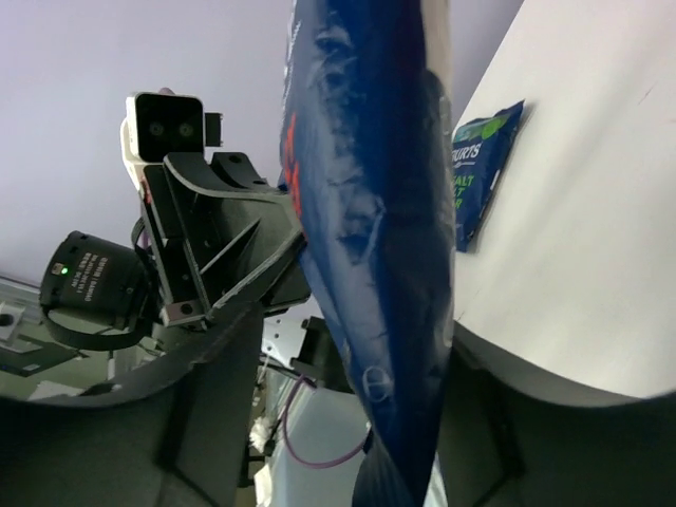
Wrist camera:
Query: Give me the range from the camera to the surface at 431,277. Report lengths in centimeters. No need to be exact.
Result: 8 centimeters
